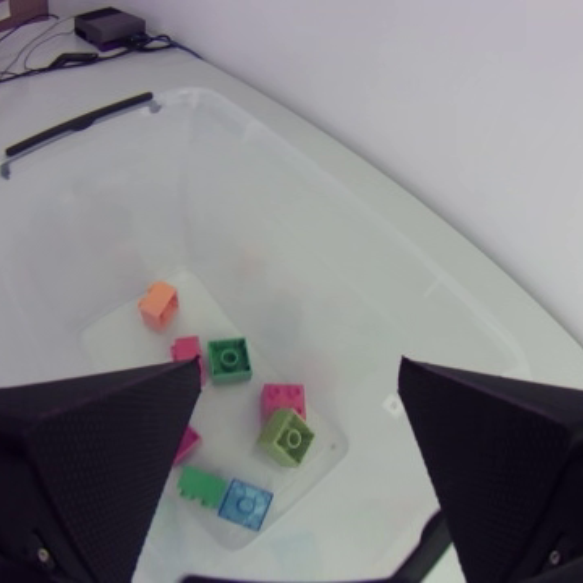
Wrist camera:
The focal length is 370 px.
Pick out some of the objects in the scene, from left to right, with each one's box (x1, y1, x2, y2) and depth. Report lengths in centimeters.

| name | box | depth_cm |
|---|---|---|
| orange toy block | [138, 282, 178, 330] | 28.7 |
| pink toy block | [170, 335, 206, 385] | 26.9 |
| pink toy block | [173, 426, 201, 466] | 23.7 |
| green toy block | [178, 465, 227, 509] | 20.9 |
| green toy block | [207, 338, 253, 384] | 29.0 |
| blue toy block | [219, 479, 274, 531] | 21.8 |
| green toy block | [259, 408, 314, 466] | 24.4 |
| pink toy block | [261, 384, 306, 423] | 27.2 |

